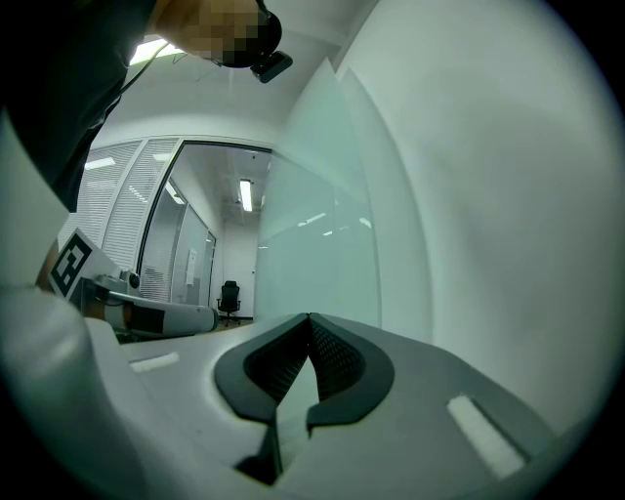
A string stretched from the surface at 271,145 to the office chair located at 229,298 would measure 128.1 in.
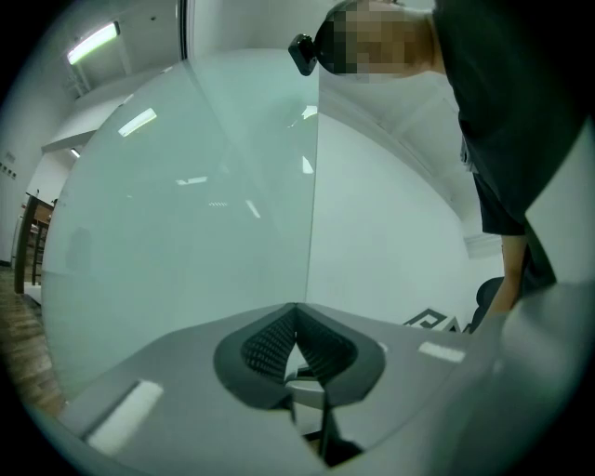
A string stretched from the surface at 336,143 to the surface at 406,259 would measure 31.1 in.
